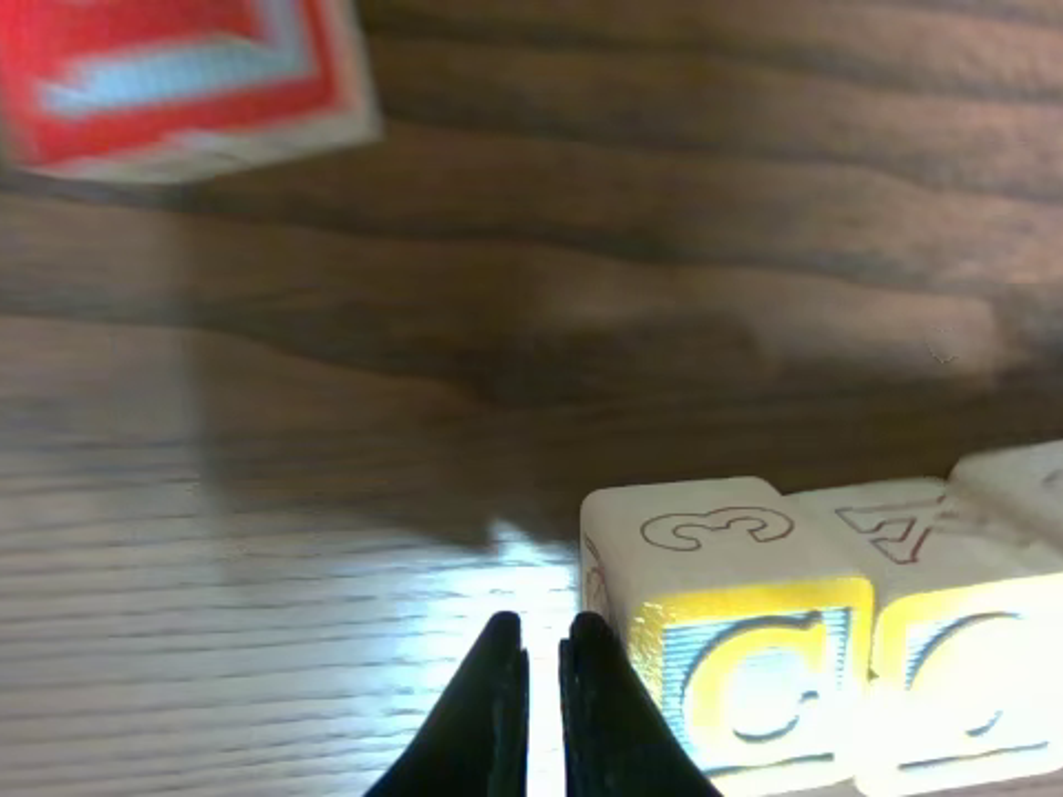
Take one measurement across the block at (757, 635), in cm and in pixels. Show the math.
Actual size ≈ 2.9 cm
Edges: (623, 640), (868, 632)
Apparent size = √((868 − 623)² + (640 − 632)²) = 245 px
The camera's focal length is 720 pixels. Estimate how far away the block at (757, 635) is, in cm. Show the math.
Distance from the camera = focal length × actual size / apparent size = 720 × 2.9 / 245 = 8.5 cm
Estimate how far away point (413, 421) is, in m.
0.103
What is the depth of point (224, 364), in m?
0.097
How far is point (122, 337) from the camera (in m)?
0.095
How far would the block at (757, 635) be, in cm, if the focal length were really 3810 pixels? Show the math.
Distance from the camera = focal length × actual size / apparent size = 3810 × 2.9 / 245 = 45.1 cm
